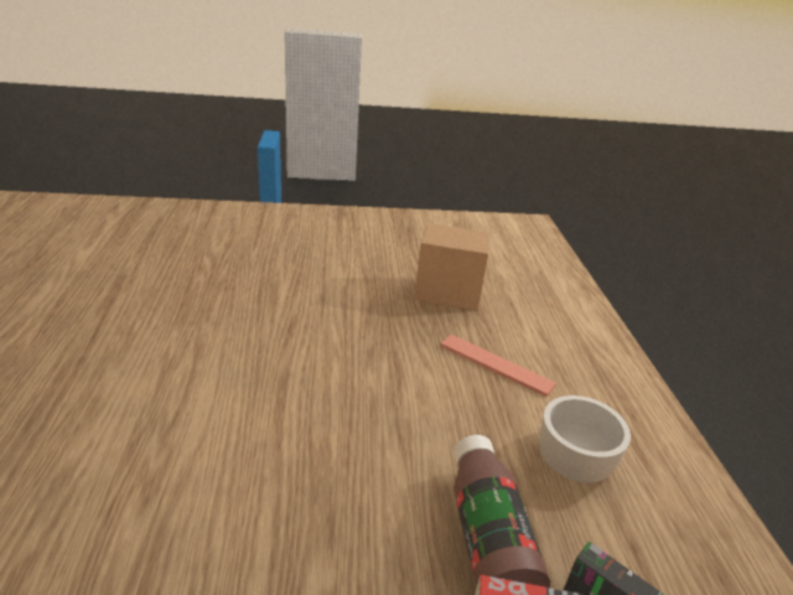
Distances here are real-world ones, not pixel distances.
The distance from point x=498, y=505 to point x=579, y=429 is 15.3 cm.
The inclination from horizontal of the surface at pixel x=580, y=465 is 85°.
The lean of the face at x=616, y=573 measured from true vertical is 90°.
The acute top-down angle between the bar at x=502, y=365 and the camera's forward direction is 57°.
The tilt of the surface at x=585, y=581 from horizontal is 90°.
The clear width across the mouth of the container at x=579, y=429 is 6.0 cm.
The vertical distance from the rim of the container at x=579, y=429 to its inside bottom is 2.6 cm.
